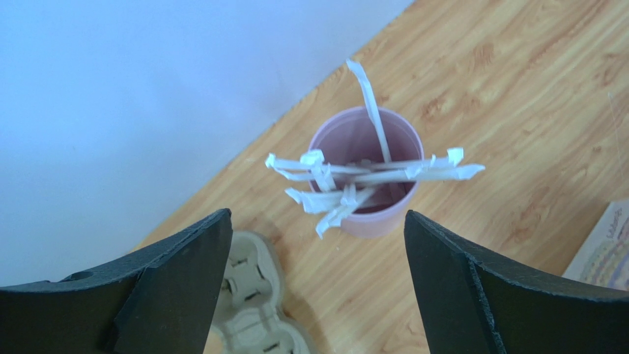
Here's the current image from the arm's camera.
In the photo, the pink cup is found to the right of the gripper.
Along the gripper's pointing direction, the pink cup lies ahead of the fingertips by 166 mm.
